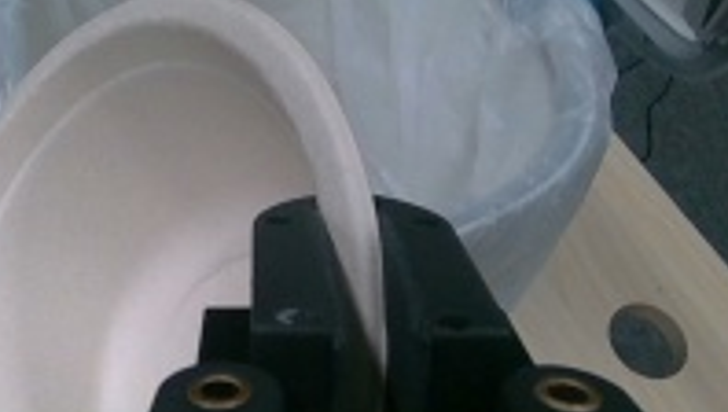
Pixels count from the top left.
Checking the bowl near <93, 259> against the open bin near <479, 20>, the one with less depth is the bowl.
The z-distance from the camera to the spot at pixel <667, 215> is 57.6 cm.
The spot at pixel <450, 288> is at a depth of 8.4 cm.
